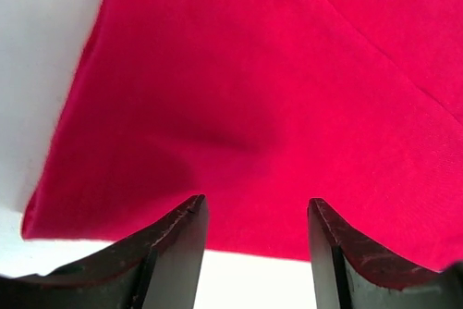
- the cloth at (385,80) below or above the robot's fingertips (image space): Above.
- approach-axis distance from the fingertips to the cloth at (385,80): 2.5 inches.
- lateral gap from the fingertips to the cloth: 2.5 inches to the right.
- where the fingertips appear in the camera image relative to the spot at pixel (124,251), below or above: Above.
